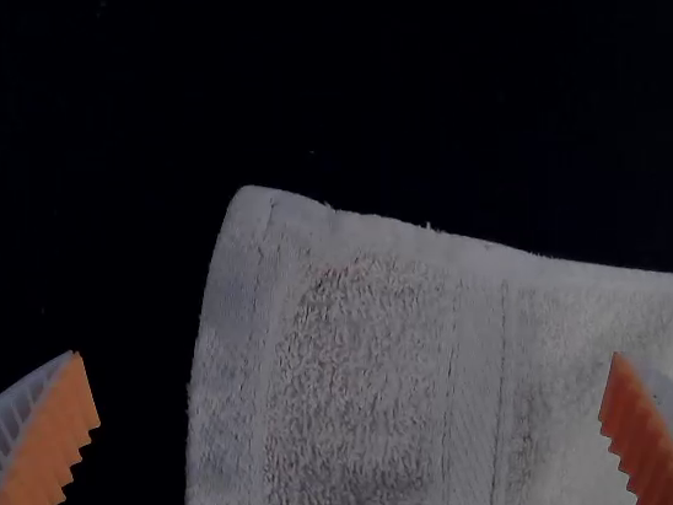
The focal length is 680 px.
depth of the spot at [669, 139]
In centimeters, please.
23.8 centimeters

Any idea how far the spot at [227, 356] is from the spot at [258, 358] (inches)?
0.3 inches

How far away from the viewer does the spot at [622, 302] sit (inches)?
8.1 inches

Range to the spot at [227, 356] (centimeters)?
14.5 centimeters

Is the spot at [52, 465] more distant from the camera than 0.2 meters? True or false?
False

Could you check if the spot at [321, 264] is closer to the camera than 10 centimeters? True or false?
False

